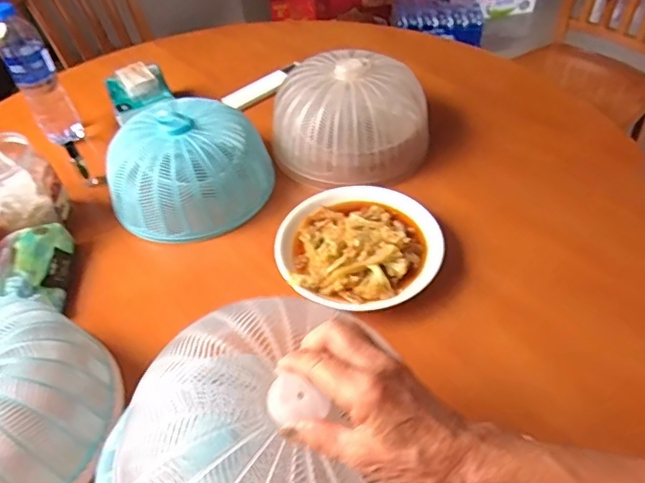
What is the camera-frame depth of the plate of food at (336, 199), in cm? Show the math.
Edge pixels: (273, 248), (445, 248)
True size across the view ≈ 22.0 cm
Size in pixels = 445 − 273 = 172 px
Focal length ≈ 530 px
Depth = focal length × true size ÷ size in pixels = 530 × 22.0 ÷ 172 = 67.8 cm
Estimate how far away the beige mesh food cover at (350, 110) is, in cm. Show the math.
Edge pixels: (272, 118), (428, 118)
True size across the view ≈ 23.4 cm
Size in pixels = 428 − 272 = 156 px
Depth = focal length × true size ÷ size in pixels = 530 × 23.4 ÷ 156 = 79.5 cm
